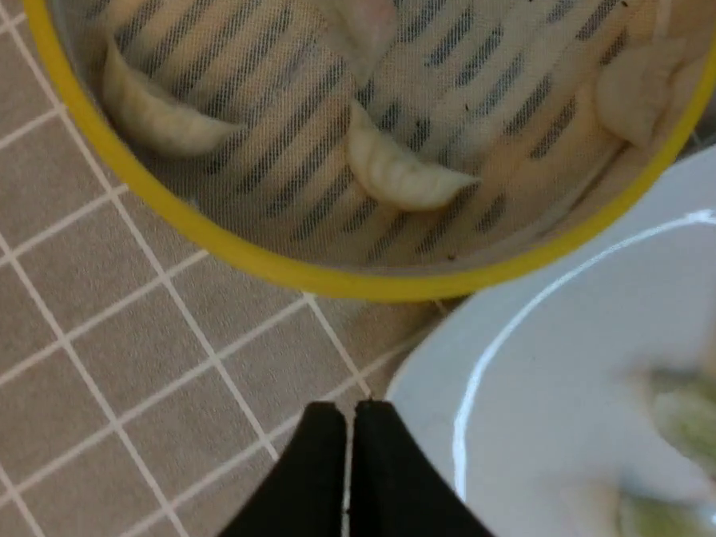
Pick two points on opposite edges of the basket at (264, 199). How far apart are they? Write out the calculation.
True size ≈ 21.0 cm
Edge pixels: (89, 139), (686, 139)
Size in the image = 686 - 89 = 597 px
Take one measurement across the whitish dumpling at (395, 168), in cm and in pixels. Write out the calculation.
True size ≈ 4.7 cm
Edge pixels: (347, 139), (448, 202)
Size in the image = √((448 - 347)² + (202 - 139)²) = 119 px
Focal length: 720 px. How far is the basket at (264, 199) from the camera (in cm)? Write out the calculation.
Depth = focal length · true size / size in the image = 720 · 21.0 / 597 = 25.3 cm
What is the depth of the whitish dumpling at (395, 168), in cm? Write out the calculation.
Depth = focal length · true size / size in the image = 720 · 4.7 / 119 = 28.4 cm
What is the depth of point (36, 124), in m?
0.300
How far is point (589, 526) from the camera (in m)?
0.305
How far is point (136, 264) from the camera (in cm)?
30.1
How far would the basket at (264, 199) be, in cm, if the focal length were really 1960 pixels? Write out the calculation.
Depth = focal length · true size / size in the image = 1960 · 21.0 / 597 = 68.9 cm
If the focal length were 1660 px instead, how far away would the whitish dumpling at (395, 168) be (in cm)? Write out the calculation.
Depth = focal length · true size / size in the image = 1660 · 4.7 / 119 = 65.6 cm
